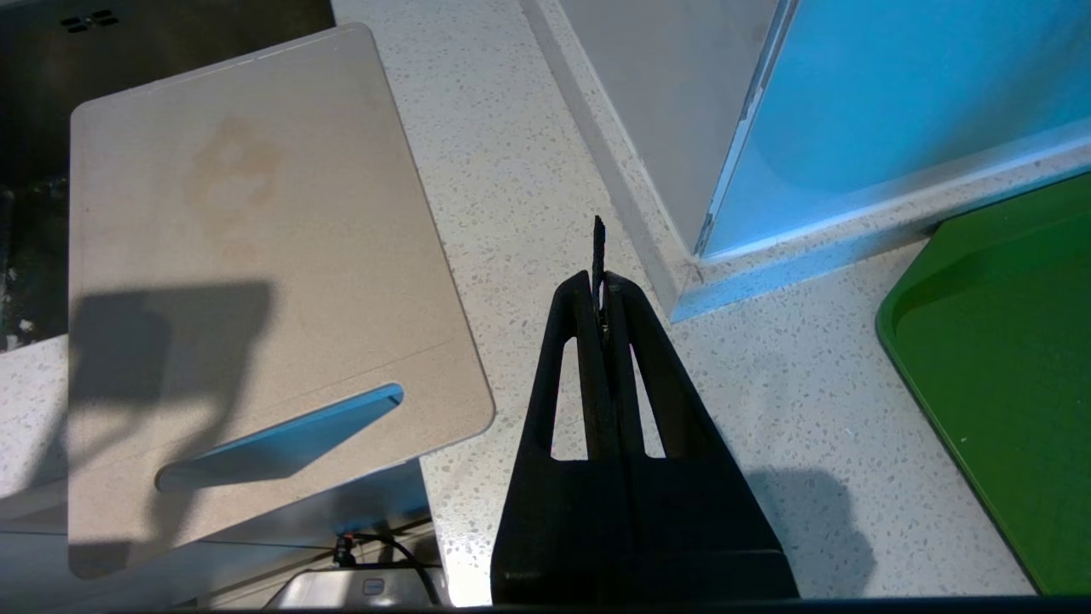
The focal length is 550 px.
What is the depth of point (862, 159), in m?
0.280
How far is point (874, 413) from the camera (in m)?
0.319
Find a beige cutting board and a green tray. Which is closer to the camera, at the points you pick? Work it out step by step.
Beige cutting board: at (246, 280), depth ≈ 36.9 cm
Green tray: at (1006, 367), depth ≈ 32.3 cm
Depths: 32.3 < 36.9
Answer: green tray
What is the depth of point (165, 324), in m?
0.357
